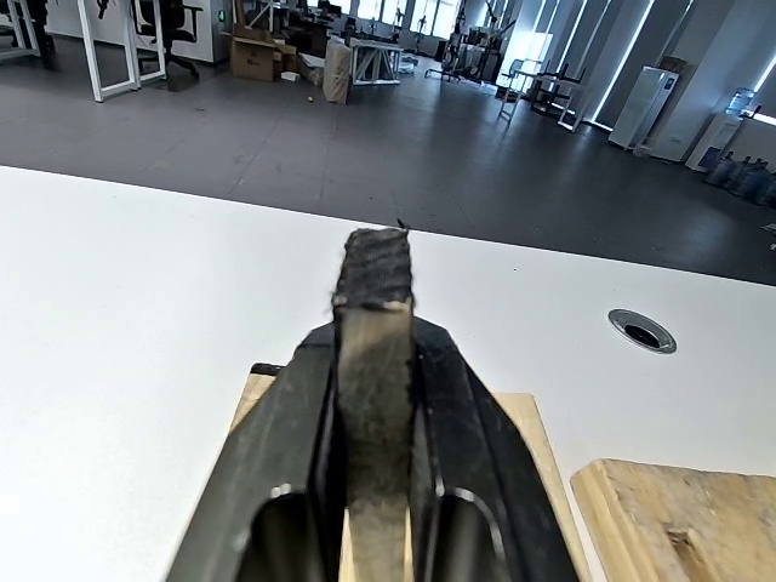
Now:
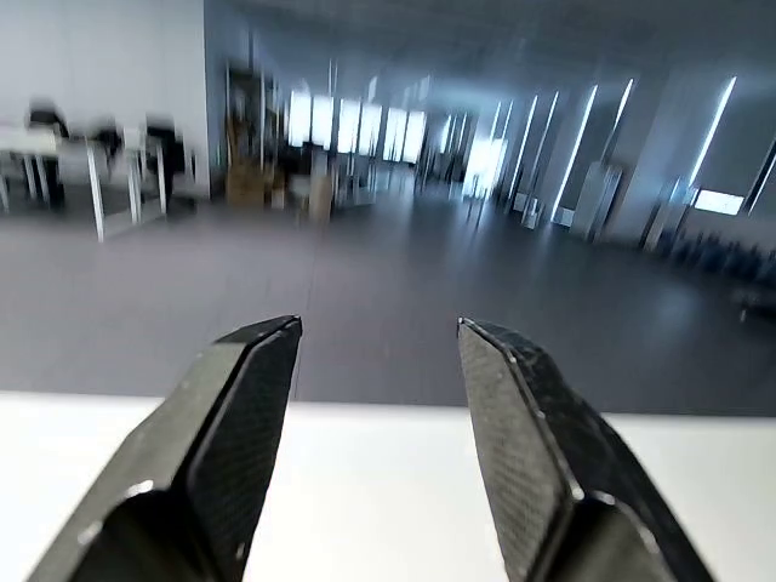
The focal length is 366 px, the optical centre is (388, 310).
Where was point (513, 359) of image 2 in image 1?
on the gripper
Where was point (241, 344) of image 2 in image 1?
on the gripper
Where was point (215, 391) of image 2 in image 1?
on the gripper
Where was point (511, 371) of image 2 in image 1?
on the gripper
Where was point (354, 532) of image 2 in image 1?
hidden
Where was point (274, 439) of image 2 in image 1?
on the gripper
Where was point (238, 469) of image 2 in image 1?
on the gripper
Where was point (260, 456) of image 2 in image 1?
on the gripper
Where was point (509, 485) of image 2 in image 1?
on the gripper
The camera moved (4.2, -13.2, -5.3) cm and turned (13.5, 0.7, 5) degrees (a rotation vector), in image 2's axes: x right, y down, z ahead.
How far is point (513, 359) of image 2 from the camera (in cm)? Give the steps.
In image 1: it moves with the camera, so can't triangulate
Depth by eye ≈ 6.9 cm
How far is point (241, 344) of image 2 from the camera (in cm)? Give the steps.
In image 1: it moves with the camera, so can't triangulate
Depth by eye ≈ 7.4 cm
